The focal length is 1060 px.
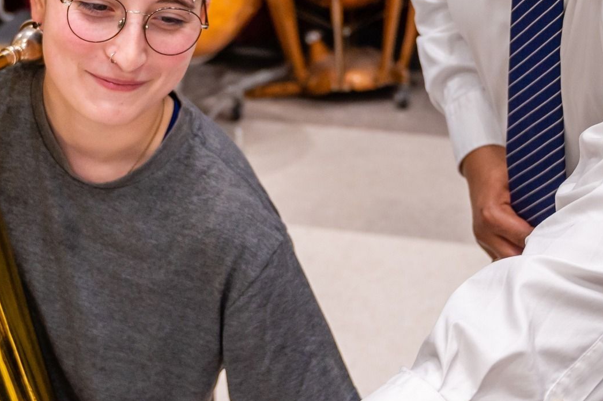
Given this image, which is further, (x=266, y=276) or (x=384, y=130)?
(x=384, y=130)

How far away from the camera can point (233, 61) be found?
3861 mm

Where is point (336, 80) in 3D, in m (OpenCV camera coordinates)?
(0.12, -0.40, 3.49)

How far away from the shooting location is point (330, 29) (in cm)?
377

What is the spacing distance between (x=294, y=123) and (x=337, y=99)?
0.85 feet

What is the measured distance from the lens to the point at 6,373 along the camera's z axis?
3.31 ft

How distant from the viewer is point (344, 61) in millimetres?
3536

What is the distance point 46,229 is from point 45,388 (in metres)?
0.17

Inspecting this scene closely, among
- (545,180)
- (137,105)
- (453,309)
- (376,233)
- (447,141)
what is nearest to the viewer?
(453,309)

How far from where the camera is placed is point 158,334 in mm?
1117

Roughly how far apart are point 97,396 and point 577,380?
0.51m

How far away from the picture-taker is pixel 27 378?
1.03 metres

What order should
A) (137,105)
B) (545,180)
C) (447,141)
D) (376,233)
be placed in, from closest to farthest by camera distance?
(137,105)
(545,180)
(376,233)
(447,141)

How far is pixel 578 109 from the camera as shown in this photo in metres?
1.21

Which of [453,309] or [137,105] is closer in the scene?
[453,309]

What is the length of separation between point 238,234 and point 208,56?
7.93 ft

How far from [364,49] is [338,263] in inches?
52.8

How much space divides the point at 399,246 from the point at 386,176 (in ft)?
1.34

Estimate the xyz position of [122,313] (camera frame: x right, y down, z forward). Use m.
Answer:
(-0.19, 0.12, 1.11)

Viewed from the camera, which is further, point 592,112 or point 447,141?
point 447,141

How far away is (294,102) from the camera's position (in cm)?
352

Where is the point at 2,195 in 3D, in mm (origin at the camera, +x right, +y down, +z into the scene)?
(-320, -6, 1127)

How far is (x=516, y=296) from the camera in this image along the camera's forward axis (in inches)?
34.3
